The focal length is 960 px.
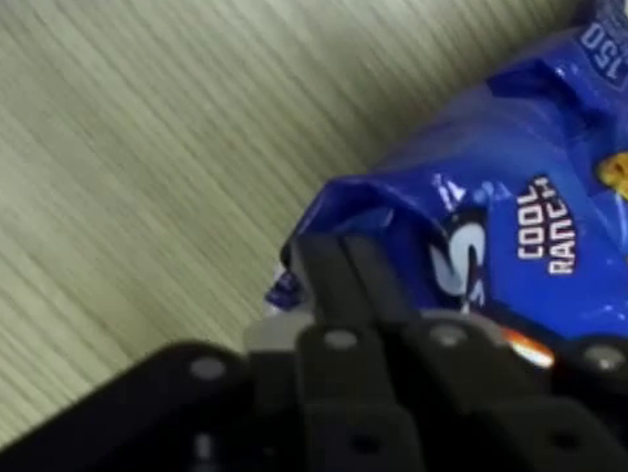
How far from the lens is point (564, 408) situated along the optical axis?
0.11 metres

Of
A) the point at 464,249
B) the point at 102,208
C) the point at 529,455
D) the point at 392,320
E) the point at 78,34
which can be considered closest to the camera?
the point at 529,455

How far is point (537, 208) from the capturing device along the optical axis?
18.5 cm

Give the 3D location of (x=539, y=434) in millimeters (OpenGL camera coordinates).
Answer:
(23, -21, -106)

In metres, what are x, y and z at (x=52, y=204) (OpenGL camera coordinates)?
(-0.065, 0.008, -0.230)

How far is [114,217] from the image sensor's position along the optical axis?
0.775ft

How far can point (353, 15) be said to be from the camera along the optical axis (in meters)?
0.23

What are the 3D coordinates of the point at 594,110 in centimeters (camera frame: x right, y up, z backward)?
(5.7, 2.6, -21.0)

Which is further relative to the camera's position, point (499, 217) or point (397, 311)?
point (499, 217)

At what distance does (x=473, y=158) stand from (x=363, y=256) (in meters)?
0.04

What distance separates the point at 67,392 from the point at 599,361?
0.17 meters

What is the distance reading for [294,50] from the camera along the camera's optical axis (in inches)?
9.04

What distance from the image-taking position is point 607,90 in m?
0.21

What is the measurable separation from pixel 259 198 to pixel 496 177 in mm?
79

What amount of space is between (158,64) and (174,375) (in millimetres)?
120

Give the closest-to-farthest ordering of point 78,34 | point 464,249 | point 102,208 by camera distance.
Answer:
point 464,249 → point 78,34 → point 102,208

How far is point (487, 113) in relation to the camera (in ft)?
0.67

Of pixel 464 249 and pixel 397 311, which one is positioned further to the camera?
pixel 464 249

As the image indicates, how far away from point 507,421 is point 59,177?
0.490ft

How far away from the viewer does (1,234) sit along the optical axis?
230mm

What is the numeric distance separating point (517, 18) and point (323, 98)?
0.05 meters

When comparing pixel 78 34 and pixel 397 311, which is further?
pixel 78 34

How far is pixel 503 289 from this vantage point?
0.589ft
